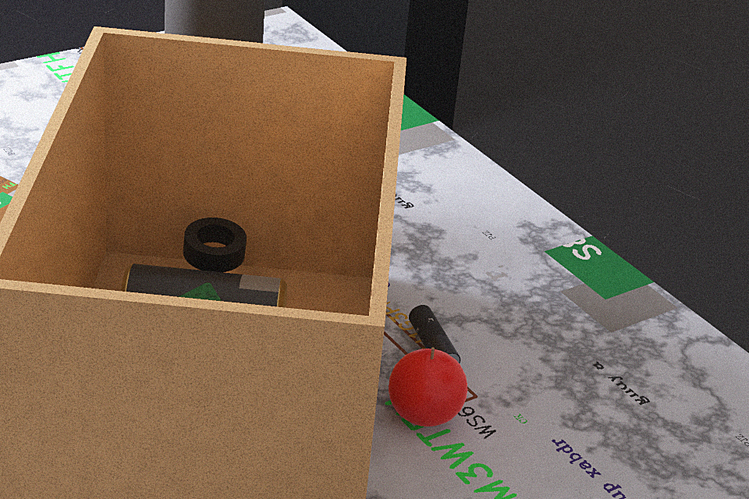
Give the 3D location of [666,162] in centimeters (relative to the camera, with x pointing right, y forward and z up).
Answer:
(55.9, 299.3, 16.7)

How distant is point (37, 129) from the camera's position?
1.58 m

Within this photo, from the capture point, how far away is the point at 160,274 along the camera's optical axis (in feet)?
4.23

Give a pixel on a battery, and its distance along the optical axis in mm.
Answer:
(431, 330), 1318 mm

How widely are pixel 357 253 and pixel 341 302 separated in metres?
0.05

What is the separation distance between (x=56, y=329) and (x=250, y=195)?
0.40 m

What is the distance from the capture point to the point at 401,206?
1520 mm

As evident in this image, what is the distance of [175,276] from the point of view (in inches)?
50.79

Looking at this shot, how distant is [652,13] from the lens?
3.57 m

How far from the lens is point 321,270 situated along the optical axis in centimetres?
140.4

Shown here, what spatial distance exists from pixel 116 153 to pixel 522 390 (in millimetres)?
402

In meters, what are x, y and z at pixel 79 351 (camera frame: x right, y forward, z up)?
(-0.188, 1.000, -0.065)

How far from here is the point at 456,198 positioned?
154.0 cm

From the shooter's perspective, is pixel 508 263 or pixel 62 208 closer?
pixel 62 208

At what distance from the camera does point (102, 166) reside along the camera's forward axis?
134.4 cm

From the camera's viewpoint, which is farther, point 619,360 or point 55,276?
point 619,360

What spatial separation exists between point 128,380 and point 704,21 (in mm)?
2771

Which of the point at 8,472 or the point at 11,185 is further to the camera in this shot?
the point at 11,185
